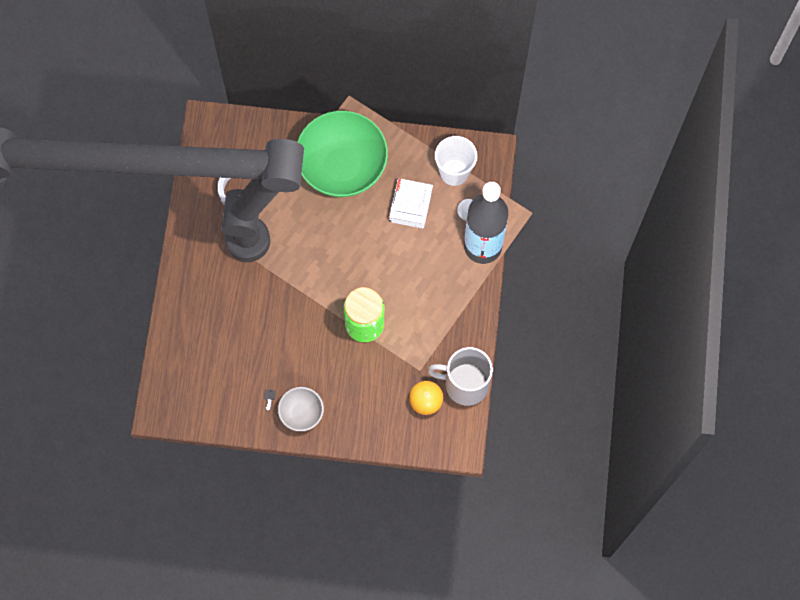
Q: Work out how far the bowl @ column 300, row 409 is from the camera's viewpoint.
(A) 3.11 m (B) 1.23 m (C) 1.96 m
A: A
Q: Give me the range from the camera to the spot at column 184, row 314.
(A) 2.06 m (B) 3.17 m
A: B
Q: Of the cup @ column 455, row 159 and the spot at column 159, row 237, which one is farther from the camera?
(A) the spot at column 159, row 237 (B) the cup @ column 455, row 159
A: A
